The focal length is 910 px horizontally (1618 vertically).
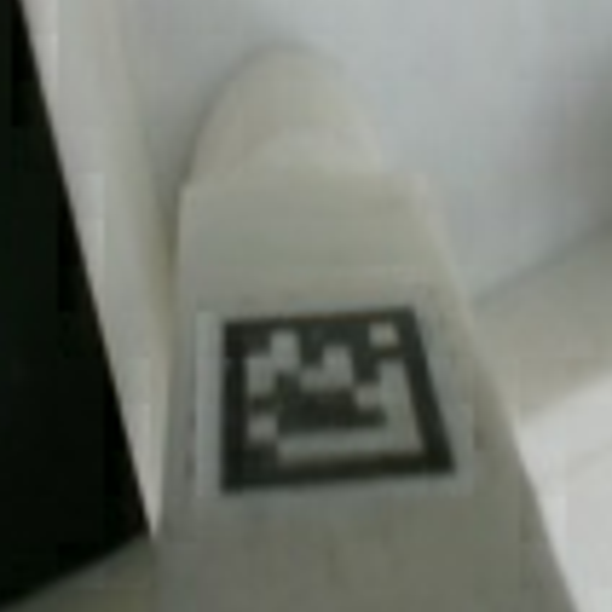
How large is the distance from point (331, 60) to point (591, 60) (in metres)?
0.04

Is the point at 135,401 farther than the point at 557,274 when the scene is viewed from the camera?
No

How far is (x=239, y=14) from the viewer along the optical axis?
0.469ft

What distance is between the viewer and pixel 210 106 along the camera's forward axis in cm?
14.6

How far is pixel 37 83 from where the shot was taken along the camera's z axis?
0.472ft

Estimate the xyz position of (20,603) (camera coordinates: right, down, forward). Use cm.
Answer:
(-5.1, 3.0, 16.5)

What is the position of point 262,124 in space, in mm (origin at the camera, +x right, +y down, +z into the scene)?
(-6, -14, 125)

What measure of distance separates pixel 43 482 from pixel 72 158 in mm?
53

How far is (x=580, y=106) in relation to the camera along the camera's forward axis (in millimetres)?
153

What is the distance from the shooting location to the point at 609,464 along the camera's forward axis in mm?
139

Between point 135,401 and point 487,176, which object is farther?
point 487,176

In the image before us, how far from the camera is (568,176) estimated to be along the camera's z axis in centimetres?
15.5

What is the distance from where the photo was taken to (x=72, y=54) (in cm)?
11.6

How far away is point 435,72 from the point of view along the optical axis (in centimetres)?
14.9

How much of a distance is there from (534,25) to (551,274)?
2.4 cm

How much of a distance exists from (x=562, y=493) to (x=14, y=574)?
0.10 metres

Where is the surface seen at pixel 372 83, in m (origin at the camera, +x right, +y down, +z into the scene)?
(0.011, -0.020, 0.148)

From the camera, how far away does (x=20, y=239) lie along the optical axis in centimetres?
14.9
